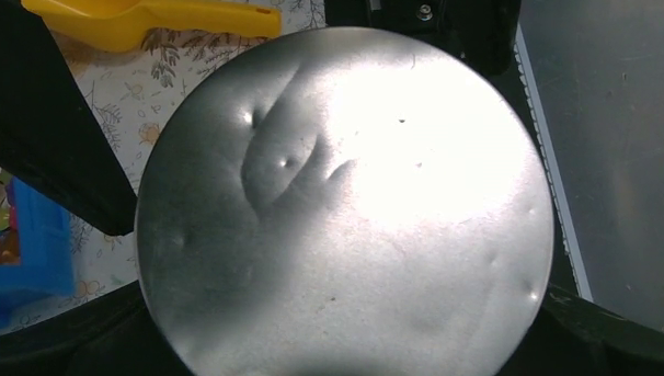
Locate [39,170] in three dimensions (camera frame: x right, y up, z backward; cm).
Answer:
(-5.4, 0.3, -8.9)

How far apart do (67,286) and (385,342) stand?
30.3 cm

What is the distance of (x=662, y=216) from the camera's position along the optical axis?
33.6 cm

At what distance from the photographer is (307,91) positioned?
0.320ft

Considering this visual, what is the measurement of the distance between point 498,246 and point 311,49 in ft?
0.180

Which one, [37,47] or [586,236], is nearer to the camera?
[37,47]

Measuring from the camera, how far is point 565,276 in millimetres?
323

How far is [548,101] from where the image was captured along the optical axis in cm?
38.0

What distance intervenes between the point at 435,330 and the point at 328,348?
2.0 centimetres

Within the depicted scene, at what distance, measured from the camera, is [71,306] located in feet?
1.134

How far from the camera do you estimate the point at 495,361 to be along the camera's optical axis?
8.4 cm

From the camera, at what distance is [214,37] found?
17.00 inches

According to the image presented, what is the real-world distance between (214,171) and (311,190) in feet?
0.065

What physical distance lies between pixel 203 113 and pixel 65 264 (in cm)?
28.3

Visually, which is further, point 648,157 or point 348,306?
point 648,157

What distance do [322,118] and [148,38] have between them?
15.65 inches

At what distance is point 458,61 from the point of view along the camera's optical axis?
0.321 feet

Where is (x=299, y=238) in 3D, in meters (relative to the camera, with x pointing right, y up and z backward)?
(-0.006, -0.010, -0.090)

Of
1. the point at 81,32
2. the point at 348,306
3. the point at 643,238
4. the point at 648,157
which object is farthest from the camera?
the point at 81,32

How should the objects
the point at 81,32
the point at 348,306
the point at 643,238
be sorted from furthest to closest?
1. the point at 81,32
2. the point at 643,238
3. the point at 348,306

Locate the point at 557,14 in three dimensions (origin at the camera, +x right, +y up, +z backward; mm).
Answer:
(202, 155, -414)

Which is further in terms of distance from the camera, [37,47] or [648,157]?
[648,157]

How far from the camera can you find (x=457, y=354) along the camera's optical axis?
0.275ft
